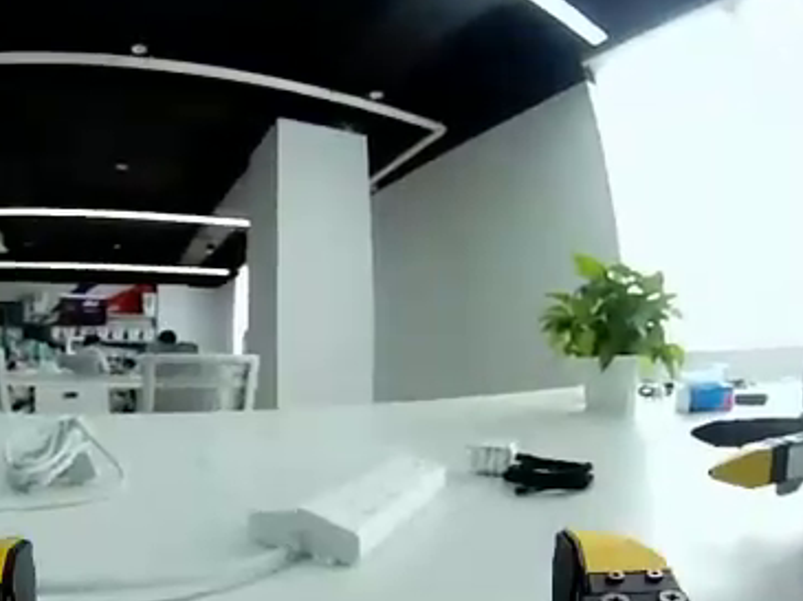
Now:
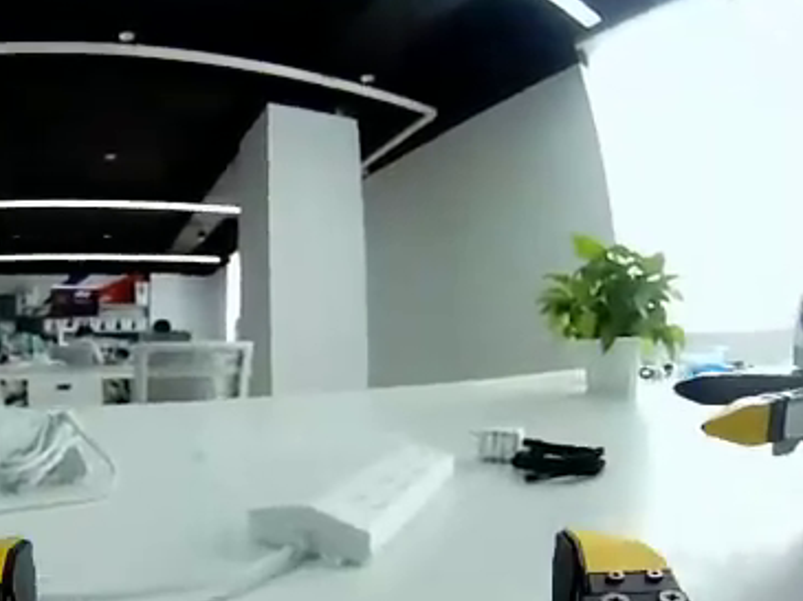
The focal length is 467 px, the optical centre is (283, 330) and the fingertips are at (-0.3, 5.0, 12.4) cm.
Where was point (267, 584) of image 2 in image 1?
[262, 580]
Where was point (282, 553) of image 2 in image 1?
[278, 553]
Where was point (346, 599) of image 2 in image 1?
[340, 597]
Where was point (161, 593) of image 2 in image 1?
[161, 584]
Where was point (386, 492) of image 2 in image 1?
[377, 499]
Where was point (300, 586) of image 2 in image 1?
[295, 583]
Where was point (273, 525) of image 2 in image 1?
[271, 526]
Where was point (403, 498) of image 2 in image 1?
[394, 506]
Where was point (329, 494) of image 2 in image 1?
[322, 499]
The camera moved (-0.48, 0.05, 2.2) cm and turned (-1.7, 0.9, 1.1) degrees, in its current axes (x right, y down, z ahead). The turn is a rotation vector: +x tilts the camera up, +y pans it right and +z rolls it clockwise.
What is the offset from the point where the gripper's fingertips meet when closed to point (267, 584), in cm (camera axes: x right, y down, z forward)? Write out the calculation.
Same point in image 1: (262, 580)
Lens distortion: large, but it has little effect on this depth
With the camera's turn undone = (262, 580) rotated by (1.7, -0.9, -1.1) degrees = (260, 563)
Disparity in y = 563 - 584 = -21 px
Pixels from centre = 563 - 330 = 233 px
Depth = (focal length · move down - pixels from centre · move ahead) / disparity = (467 · 0.05 - 233 · 2.2) / (-21) = (23.35 - 512.6) / (-21) = -489.25 / (-21) = 23.3 cm
Right of the camera ≈ -0.9 cm
Down from the camera ≈ 14.2 cm
Offset = (right, down, depth) - fingertips = (-0.9, 14.2, 23.3) - (-0.3, 5.0, 12.4) = (-0.6, 9.2, 10.9) cm
Between the fingers? no
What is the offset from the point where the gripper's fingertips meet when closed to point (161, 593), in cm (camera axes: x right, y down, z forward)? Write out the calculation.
Same point in image 1: (161, 584)
Lens distortion: large, but it has little effect on this depth
With the camera's turn undone = (161, 584) rotated by (1.7, -0.9, -1.1) degrees = (160, 570)
Disparity in y = 570 - 593 = -23 px
Pixels from centre = 570 - 330 = 240 px
Depth = (focal length · move down - pixels from centre · move ahead) / disparity = (467 · 0.05 - 240 · 2.2) / (-23) = (23.35 - 528) / (-23) = -504.65 / (-23) = 21.9 cm
Right of the camera ≈ -6.6 cm
Down from the camera ≈ 14.3 cm
Offset = (right, down, depth) - fingertips = (-6.6, 14.3, 21.9) - (-0.3, 5.0, 12.4) = (-6.3, 9.3, 9.5) cm
Between the fingers? no
